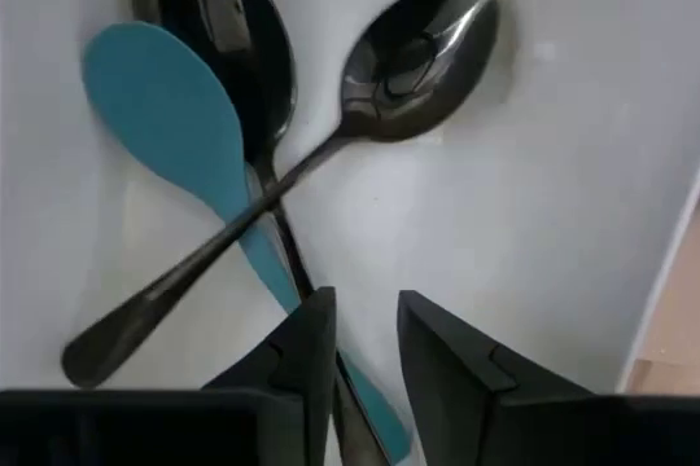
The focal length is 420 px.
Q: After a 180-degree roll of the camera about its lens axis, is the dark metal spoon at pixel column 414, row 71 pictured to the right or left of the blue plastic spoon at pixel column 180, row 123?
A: left
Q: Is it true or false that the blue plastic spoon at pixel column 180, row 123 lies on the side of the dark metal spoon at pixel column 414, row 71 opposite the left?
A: false
